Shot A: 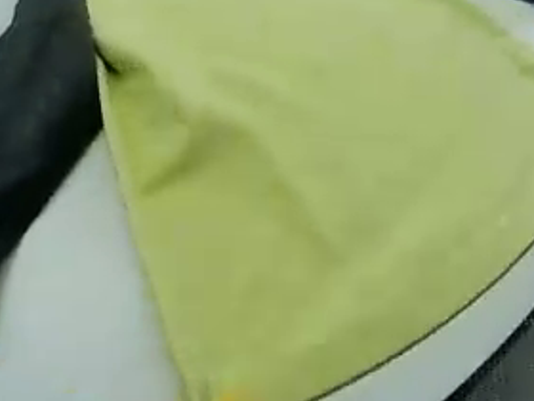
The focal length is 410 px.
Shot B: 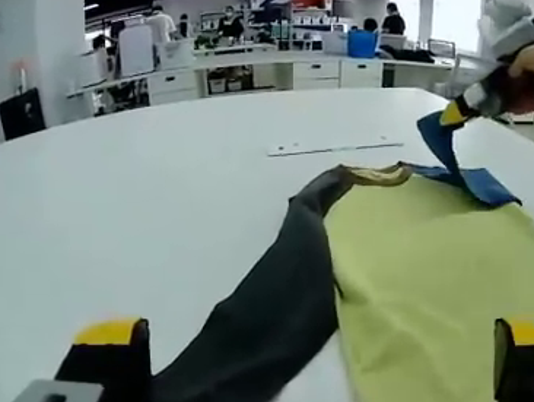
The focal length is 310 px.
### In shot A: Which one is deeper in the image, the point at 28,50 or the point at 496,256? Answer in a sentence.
The point at 28,50 lies farther out.

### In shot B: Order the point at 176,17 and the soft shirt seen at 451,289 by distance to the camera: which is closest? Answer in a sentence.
The soft shirt seen at 451,289 is closer.

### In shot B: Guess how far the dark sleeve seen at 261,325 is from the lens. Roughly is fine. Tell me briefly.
26 cm, roughly.

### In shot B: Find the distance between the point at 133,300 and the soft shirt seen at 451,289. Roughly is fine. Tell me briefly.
35 cm or so.

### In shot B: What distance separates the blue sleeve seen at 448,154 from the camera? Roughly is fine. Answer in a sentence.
That's 37 cm.

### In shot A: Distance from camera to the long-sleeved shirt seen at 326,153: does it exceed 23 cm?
No

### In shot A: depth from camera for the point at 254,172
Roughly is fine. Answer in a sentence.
The point at 254,172 sits about 17 cm away.

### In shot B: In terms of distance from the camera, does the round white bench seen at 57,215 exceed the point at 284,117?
No

